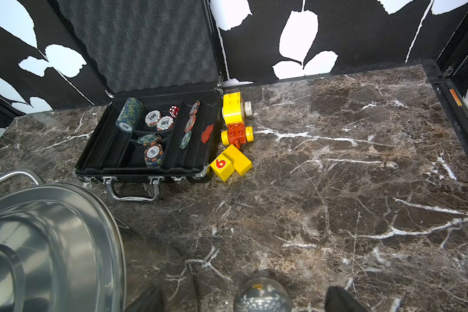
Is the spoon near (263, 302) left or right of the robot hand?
right
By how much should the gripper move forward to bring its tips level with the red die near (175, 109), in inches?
15.6 inches
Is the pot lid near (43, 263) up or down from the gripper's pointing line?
down
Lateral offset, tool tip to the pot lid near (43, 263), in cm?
left by 15.3 centimeters
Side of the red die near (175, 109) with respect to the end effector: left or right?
left
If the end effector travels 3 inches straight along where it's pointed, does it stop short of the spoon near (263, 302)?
yes
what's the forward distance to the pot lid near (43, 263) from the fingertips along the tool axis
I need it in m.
0.045 meters
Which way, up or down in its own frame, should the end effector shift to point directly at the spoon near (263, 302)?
down
